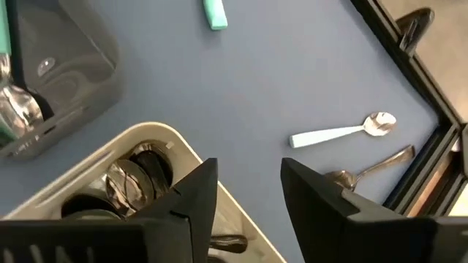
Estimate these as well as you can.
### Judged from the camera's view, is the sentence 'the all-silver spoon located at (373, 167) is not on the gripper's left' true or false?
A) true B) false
A

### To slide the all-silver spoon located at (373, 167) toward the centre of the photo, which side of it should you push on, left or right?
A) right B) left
A

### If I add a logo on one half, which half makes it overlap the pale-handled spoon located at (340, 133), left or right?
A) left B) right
B

